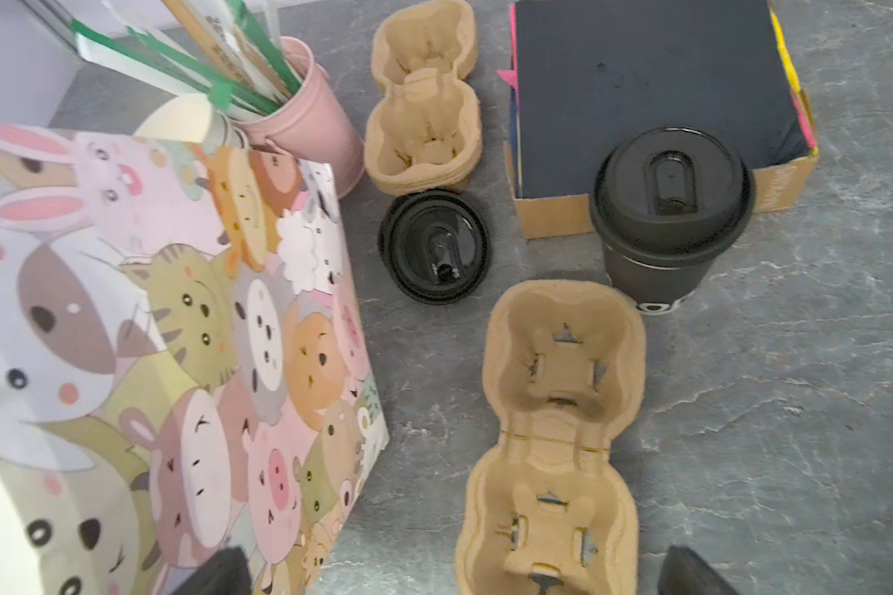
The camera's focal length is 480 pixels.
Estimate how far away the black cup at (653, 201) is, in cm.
26.0
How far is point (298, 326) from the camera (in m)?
0.242
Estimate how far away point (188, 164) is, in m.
0.192
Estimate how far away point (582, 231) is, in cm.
40.6
